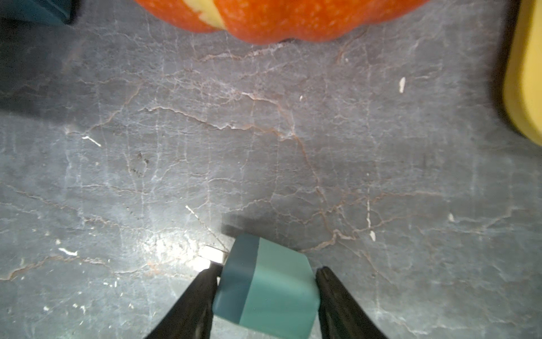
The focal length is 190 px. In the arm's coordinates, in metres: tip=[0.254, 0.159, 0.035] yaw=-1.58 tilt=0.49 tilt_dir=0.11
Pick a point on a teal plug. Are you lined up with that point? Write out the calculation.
Teal plug: at (273, 290)
Going straight down, the gripper lands at: (266, 277)
Error right in the image ≈ 0.004 m
Error up in the image ≈ 0.000 m
Image right, in the arm's axes = (cos(yaw), sin(yaw)) = (cos(-1.58), sin(-1.58)) = (-0.009, -1.000)
Image up, in the arm's axes = (-sin(yaw), cos(yaw)) = (1.000, -0.009)
Move = error right × image right + error up × image up = 0.004 × (-0.009, -1.000) + 0.000 × (1.000, -0.009) = (0.000, -0.004) m
Target = tip + move = (0.254, 0.159) + (0.000, -0.004) = (0.254, 0.155) m
Length of the move = √(0.000² + (-0.004)²) = 0.004 m
Lined up (within 0.02 m)? 0.004 < 0.02, so yes
